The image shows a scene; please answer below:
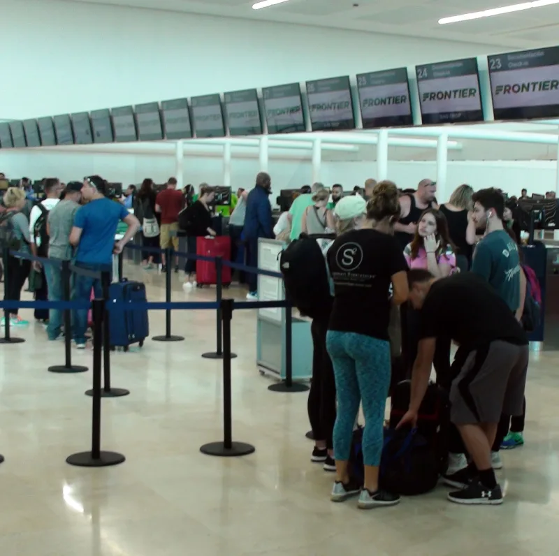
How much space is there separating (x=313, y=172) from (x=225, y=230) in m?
3.85

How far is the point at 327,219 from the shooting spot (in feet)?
29.5

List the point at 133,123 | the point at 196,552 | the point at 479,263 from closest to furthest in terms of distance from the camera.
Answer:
the point at 196,552, the point at 479,263, the point at 133,123

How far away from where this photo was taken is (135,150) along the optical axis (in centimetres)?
2423

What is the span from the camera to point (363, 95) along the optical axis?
439 inches

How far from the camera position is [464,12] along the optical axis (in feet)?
74.7

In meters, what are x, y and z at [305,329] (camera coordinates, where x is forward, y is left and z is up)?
(6.91, -0.20, -0.39)

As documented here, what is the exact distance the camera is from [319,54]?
27.1m

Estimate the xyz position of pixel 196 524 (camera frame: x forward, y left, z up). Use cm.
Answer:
(412, 38, -112)

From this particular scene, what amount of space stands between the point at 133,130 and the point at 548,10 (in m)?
11.1

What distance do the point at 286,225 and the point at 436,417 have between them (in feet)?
23.3

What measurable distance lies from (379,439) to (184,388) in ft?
9.49

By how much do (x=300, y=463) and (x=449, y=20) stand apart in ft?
69.1

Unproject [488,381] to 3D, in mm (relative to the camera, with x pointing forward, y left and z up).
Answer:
(4273, -990, -488)

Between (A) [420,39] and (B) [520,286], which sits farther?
(A) [420,39]

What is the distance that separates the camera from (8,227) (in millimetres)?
9430

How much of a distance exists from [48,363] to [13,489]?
332cm

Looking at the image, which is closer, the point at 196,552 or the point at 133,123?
the point at 196,552

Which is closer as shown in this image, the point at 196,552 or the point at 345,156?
the point at 196,552

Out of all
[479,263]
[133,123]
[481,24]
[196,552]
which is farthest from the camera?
[481,24]

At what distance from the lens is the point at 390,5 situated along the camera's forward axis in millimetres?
22547

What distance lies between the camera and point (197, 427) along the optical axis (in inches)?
229

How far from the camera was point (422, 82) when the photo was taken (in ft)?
33.8
